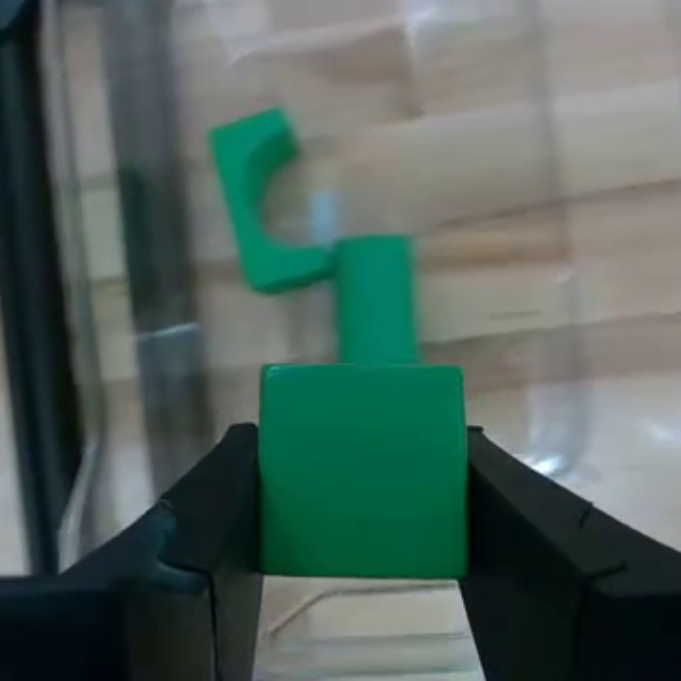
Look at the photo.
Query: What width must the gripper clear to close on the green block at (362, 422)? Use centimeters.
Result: about 2.9 cm
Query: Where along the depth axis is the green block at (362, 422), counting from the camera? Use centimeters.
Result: about 8.5 cm
